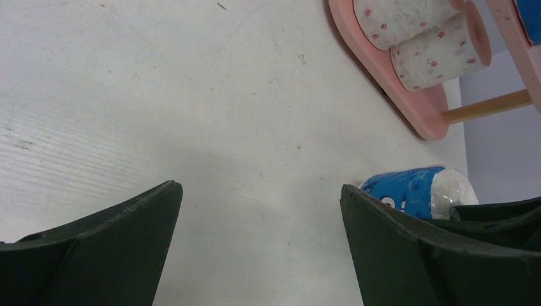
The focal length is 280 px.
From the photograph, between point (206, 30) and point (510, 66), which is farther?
point (510, 66)

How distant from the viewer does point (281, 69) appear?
34.9 centimetres

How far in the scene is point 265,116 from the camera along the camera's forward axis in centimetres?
31.9

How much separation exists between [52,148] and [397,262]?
225 mm

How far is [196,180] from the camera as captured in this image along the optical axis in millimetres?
255

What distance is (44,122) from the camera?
0.194 meters

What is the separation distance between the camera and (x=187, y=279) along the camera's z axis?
234 mm

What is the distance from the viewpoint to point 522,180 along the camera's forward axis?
641 mm

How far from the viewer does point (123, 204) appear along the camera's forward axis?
10.6 centimetres

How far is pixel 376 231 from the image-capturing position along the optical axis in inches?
3.87

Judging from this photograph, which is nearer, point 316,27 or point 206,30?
point 206,30

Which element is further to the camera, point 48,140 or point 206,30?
point 206,30

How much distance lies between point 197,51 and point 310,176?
193 millimetres

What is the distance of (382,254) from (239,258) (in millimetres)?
198

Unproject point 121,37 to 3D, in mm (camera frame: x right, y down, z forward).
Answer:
(-127, -103, 236)

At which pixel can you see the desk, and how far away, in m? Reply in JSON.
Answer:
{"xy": [192, 95], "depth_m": 0.267}

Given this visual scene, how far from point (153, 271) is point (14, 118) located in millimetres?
159

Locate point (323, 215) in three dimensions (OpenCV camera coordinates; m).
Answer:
(0.068, 0.074, 0.349)
